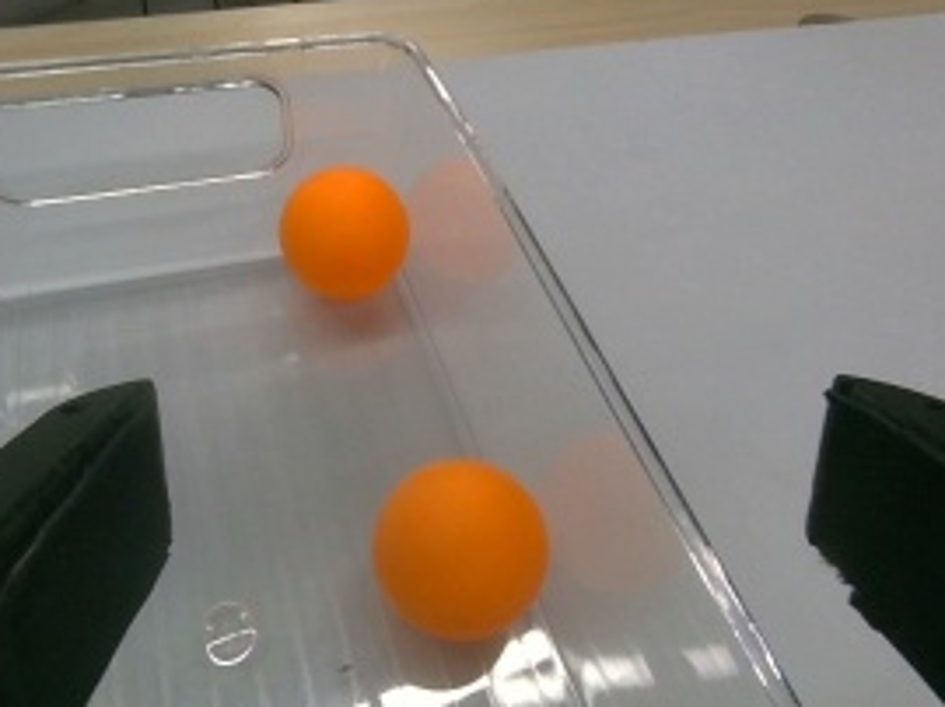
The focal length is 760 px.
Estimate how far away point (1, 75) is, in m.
0.189
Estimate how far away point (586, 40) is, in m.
0.415
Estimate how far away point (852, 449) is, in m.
0.082
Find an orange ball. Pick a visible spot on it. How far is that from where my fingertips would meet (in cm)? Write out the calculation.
Where the fingertips would meet: pixel (478, 418), depth ≈ 11.4 cm
Orange ball: pixel (460, 533), depth ≈ 16.3 cm
Ahead = object depth − fingertip depth = 16.3 − 11.4 = 4.9 cm
Right of the fingertips ≈ 0.0 cm
Down from the fingertips ≈ 2.8 cm
Straight-line distance = √(ahead² + right² + down²) = √(4.9² + 0.0² + 2.8²) = 5.6 cm
